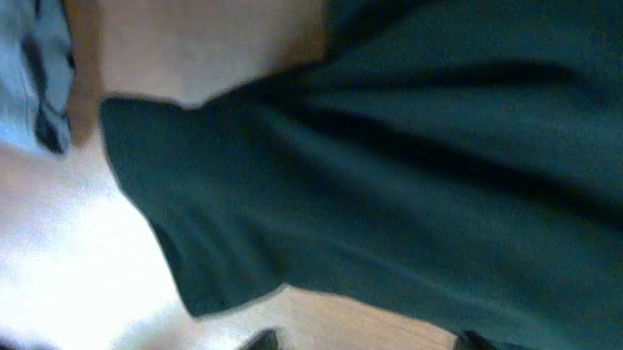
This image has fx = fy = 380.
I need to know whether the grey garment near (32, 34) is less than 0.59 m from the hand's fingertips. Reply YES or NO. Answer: YES
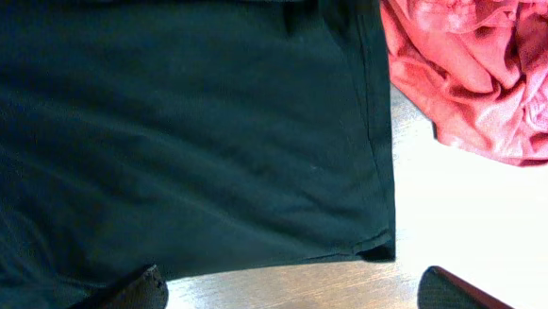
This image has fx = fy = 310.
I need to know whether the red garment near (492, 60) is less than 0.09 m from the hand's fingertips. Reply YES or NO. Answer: NO
